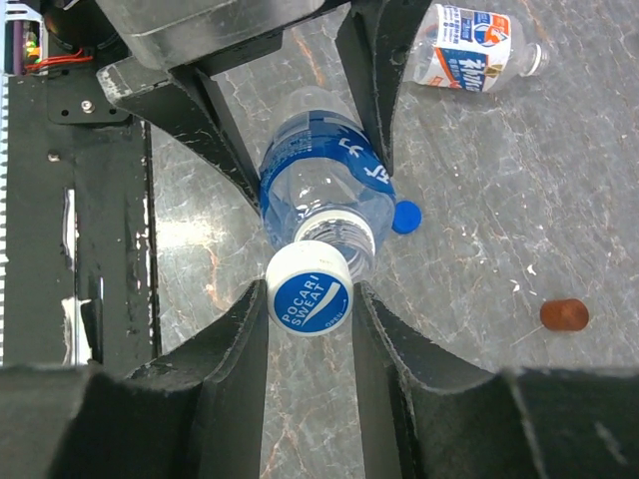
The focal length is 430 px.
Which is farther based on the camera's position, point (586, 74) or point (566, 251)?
point (586, 74)

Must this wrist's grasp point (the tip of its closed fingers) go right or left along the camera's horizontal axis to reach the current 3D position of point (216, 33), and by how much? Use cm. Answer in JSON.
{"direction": "left", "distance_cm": 1.8}

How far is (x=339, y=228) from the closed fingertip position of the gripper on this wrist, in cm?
2.6

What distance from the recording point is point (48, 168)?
0.368m

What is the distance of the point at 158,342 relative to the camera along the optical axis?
36.1 centimetres

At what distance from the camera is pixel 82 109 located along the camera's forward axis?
1.241 feet

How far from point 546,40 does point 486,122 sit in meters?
0.135

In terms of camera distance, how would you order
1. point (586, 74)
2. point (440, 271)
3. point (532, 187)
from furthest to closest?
point (586, 74) → point (532, 187) → point (440, 271)

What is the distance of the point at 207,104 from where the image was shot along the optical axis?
16.5cm

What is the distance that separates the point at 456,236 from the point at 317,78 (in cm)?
20.8

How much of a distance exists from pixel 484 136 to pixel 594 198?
0.436 feet

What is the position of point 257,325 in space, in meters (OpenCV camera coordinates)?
(-0.015, 0.020, 0.101)

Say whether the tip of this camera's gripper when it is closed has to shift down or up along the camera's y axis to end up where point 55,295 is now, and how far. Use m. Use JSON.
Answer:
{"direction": "down", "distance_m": 0.029}

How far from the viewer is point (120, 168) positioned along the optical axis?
380mm

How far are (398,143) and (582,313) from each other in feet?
0.753

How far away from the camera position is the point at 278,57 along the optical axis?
1.402ft

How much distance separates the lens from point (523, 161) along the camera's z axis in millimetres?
445

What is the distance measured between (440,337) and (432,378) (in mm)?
343

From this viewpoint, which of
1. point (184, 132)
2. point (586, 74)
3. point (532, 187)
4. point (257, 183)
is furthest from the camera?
point (586, 74)

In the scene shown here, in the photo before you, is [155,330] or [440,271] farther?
[440,271]

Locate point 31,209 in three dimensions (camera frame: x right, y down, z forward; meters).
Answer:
(-0.243, -0.026, 0.359)

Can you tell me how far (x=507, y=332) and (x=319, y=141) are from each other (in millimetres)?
305

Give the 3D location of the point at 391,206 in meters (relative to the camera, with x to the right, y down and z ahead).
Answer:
(0.032, -0.015, 0.193)

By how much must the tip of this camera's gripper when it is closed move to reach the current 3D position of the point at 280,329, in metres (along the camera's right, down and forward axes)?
(-0.031, 0.061, 0.224)

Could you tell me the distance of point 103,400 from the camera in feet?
0.112

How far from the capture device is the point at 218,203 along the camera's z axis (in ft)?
1.275

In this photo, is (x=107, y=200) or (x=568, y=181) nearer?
(x=107, y=200)
